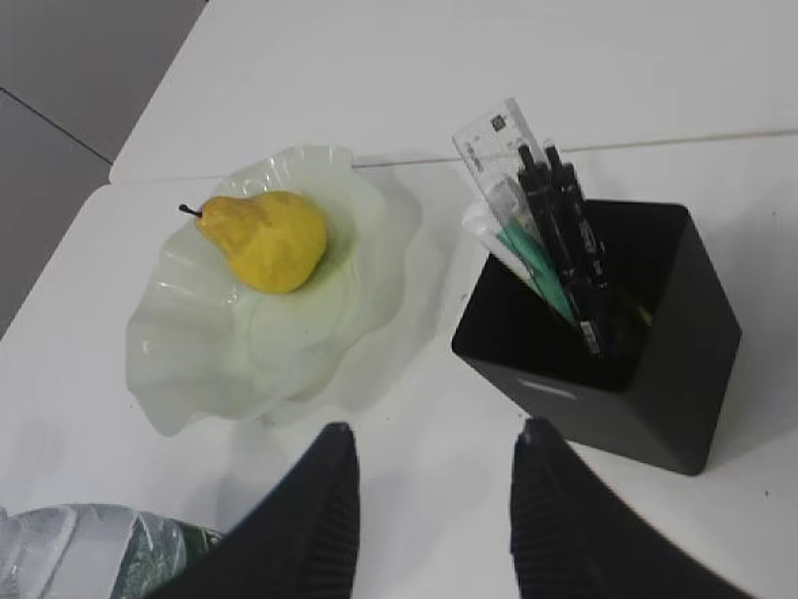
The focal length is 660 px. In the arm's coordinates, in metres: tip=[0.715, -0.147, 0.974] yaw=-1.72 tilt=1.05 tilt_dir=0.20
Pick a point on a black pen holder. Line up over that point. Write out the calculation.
Black pen holder: pixel (646, 406)
Where the gripper would land: (676, 572)
Error right in the picture ≈ 0.016 m, after correcting for the viewing angle (in raw pixels, the point is left of the landing spot)
Error up in the picture ≈ 0.040 m
Picture right, in the arm's axes = (cos(yaw), sin(yaw)) = (cos(-1.72), sin(-1.72)) = (-0.149, -0.989)
Picture up, in the arm's axes = (-sin(yaw), cos(yaw)) = (0.989, -0.149)
Move = error right × picture right + error up × picture up = 0.016 × (-0.149, -0.989) + 0.040 × (0.989, -0.149) = (0.037, -0.022) m
New position = tip + move = (0.715, -0.147) + (0.037, -0.022) = (0.752, -0.169) m
Distance to move = √(0.037² + (-0.022)²) = 0.043 m
Lined up to begin with (within 0.02 m)? 0.043 ≥ 0.02, so no
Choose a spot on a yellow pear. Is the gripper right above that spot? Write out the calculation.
Yellow pear: pixel (269, 234)
Where the gripper would land: (676, 572)
Error right in the picture ≈ -0.214 m
Error up in the picture ≈ 0.225 m
Picture right, in the arm's axes = (cos(yaw), sin(yaw)) = (cos(-1.72), sin(-1.72)) = (-0.149, -0.989)
Picture up, in the arm's axes = (-sin(yaw), cos(yaw)) = (0.989, -0.149)
Move = error right × picture right + error up × picture up = -0.214 × (-0.149, -0.989) + 0.225 × (0.989, -0.149) = (0.254, 0.178) m
New position = tip + move = (0.715, -0.147) + (0.254, 0.178) = (0.969, 0.031) m
Distance to move = √(0.254² + 0.178²) = 0.310 m
Lined up (within 0.02 m)? 0.310 ≥ 0.02, so no
